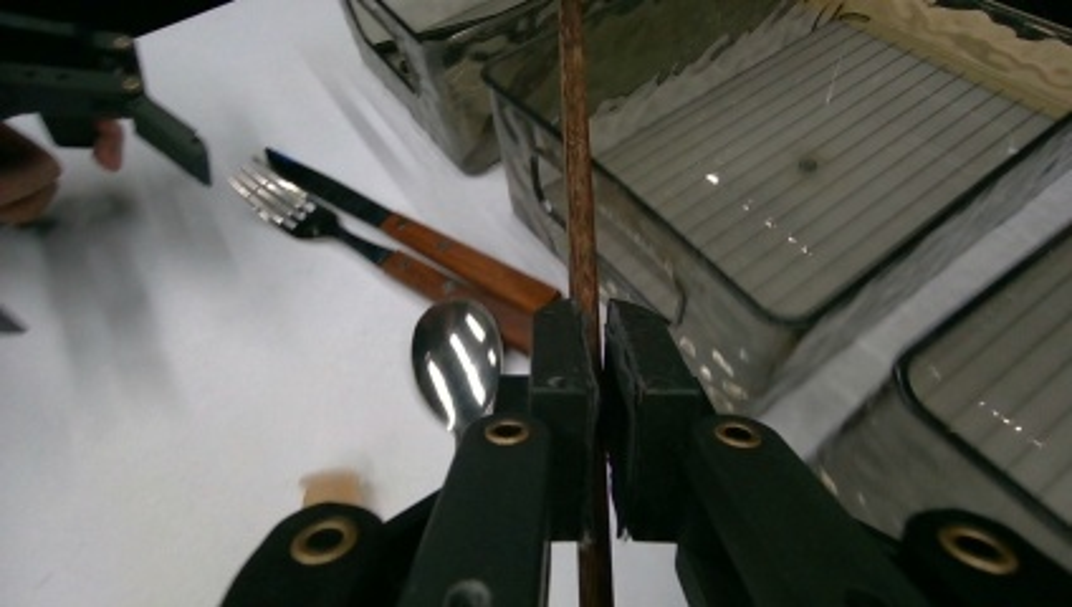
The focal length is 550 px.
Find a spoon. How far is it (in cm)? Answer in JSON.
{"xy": [456, 352], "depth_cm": 21.1}
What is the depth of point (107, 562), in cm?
19.8
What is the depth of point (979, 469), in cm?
11.6
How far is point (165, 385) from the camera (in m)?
0.238
